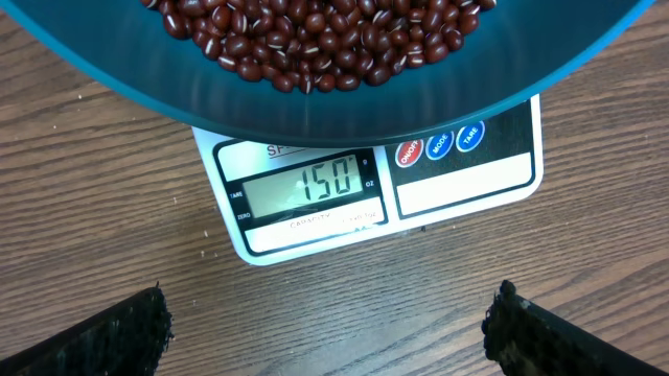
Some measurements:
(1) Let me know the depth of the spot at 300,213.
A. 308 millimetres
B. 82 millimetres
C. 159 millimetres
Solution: C
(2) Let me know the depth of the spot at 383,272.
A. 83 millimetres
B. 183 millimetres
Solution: B
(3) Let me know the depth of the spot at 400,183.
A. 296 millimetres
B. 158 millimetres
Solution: B
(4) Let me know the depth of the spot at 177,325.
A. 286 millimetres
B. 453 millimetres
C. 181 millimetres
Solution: C
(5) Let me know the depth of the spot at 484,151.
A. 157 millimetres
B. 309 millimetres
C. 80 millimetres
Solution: A
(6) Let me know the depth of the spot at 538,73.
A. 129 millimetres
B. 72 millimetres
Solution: B
